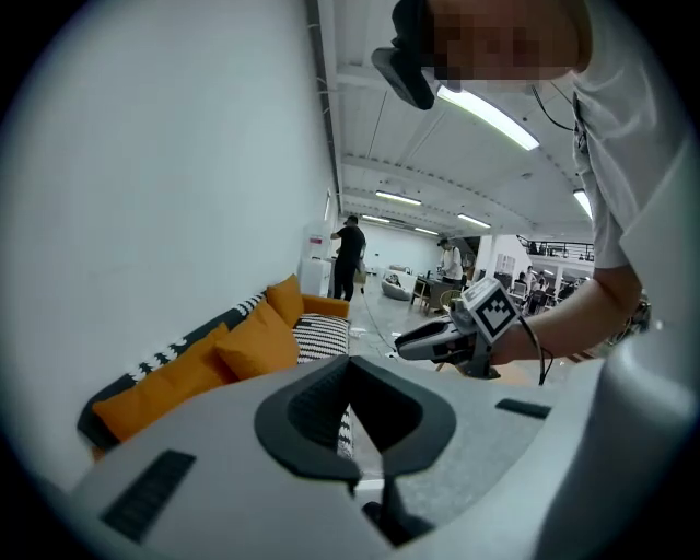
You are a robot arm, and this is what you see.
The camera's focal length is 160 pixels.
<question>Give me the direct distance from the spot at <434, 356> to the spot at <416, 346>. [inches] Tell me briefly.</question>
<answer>approx 1.5 inches</answer>
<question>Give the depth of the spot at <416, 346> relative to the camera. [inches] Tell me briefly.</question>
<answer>Roughly 9.9 inches.</answer>
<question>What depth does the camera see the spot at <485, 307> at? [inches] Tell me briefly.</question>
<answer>Estimated at 7.6 inches.</answer>
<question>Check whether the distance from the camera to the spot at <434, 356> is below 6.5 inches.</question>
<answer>no</answer>
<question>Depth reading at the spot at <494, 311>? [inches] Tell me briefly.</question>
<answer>Maybe 7.4 inches.</answer>
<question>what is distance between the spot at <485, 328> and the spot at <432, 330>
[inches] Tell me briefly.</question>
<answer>Around 3.9 inches.</answer>
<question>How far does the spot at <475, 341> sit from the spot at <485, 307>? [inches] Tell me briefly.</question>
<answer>Straight line: 2.5 inches.</answer>
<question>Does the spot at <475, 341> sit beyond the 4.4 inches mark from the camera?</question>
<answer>yes</answer>
